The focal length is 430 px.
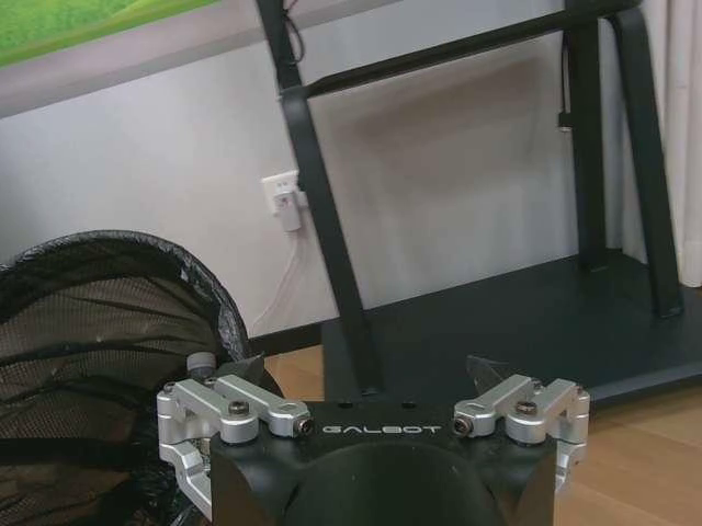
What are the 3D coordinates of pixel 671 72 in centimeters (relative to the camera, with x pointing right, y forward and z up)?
(56.6, 74.3, 33.7)

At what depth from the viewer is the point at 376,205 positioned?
37.86 inches

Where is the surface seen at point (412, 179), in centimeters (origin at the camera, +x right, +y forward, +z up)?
(14.6, 94.3, 19.1)

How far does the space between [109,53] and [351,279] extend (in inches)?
26.03

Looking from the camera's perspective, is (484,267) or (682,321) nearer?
(682,321)

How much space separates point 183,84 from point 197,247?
34.6 centimetres

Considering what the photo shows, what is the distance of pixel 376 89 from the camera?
33.99 inches

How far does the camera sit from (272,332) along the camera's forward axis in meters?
1.079

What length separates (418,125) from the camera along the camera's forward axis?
0.900m

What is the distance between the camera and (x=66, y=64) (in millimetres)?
841

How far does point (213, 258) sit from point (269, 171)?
24.5 cm

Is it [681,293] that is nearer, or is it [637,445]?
[637,445]

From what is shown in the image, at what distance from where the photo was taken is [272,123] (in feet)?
2.932

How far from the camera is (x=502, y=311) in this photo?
86.0 centimetres

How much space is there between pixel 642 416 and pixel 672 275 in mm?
237

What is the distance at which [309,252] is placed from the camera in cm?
100.2

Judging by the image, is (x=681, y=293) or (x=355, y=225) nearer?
(x=681, y=293)

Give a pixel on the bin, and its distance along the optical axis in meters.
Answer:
(100, 363), 0.363 meters
